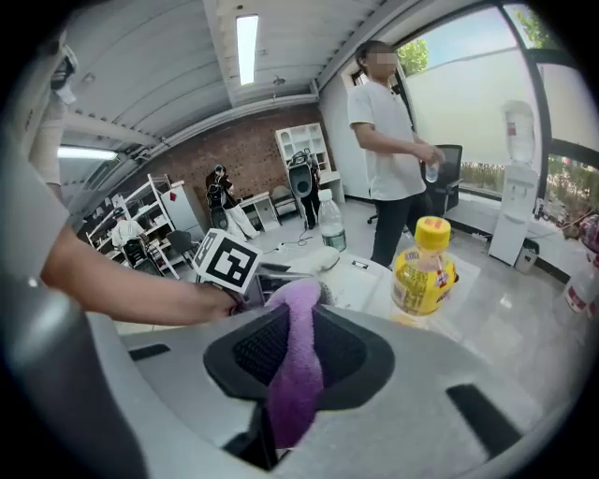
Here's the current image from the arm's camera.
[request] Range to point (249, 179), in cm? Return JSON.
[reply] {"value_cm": 301.6}
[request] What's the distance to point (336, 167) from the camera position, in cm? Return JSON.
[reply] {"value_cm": 327.4}
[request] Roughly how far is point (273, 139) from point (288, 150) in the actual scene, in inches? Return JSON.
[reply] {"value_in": 19.1}
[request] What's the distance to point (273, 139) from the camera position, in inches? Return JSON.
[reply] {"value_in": 110.8}
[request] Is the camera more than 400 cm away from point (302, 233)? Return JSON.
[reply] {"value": false}
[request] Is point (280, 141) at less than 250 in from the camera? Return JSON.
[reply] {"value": true}
